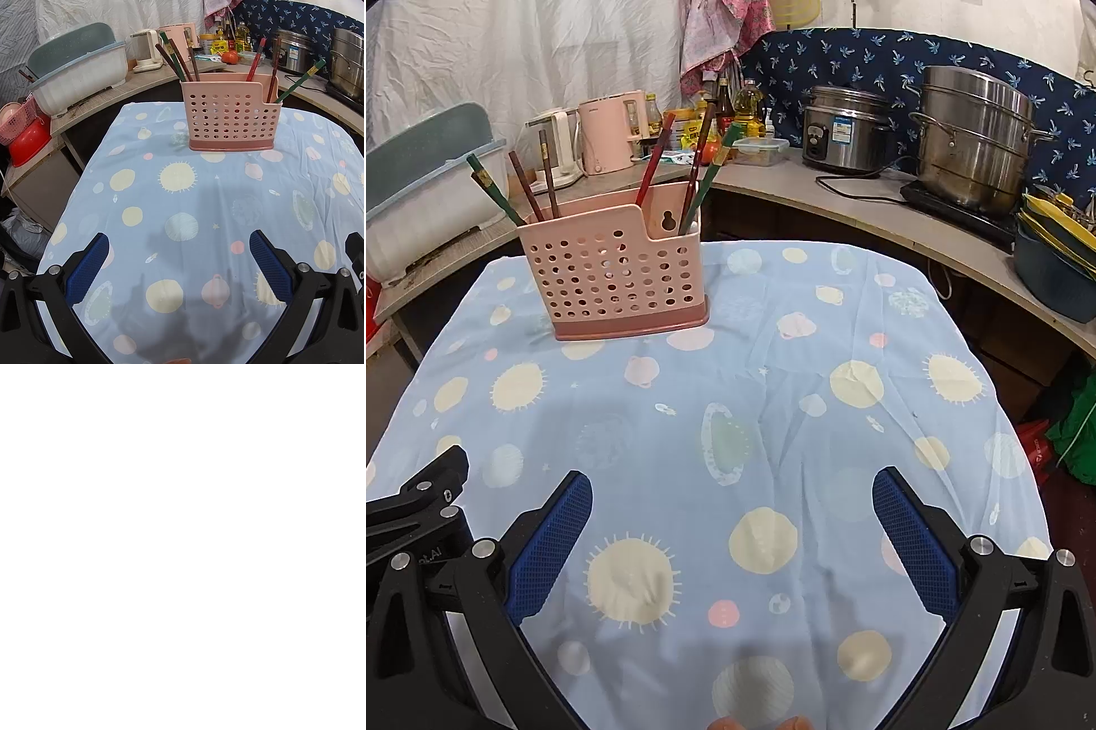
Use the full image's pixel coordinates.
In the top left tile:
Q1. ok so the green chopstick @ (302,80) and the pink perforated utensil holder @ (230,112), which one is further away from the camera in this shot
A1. The pink perforated utensil holder

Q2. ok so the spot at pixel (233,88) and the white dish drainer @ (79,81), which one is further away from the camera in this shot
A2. The white dish drainer @ (79,81)

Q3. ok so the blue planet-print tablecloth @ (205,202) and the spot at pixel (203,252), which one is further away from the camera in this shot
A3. The blue planet-print tablecloth @ (205,202)

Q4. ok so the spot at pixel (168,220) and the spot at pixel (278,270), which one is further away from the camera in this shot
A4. The spot at pixel (168,220)

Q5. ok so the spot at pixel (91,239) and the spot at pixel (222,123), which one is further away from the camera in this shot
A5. The spot at pixel (222,123)

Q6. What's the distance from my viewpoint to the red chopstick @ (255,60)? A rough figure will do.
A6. About 0.24 metres

